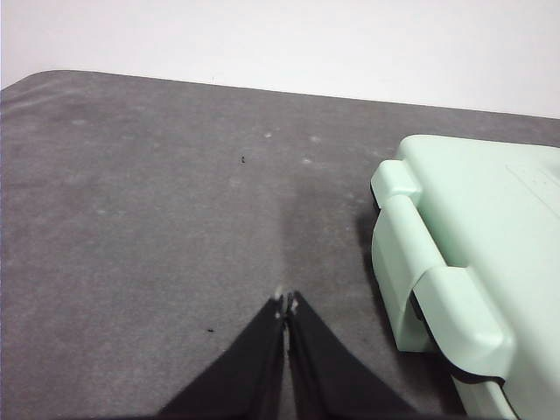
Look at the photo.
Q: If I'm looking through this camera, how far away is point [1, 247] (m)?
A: 0.293
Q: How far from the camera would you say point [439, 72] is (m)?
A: 0.687
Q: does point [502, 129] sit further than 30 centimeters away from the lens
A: Yes
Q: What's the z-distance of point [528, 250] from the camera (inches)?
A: 8.2
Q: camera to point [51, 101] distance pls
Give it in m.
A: 0.535
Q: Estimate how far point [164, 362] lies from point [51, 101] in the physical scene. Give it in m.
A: 0.455
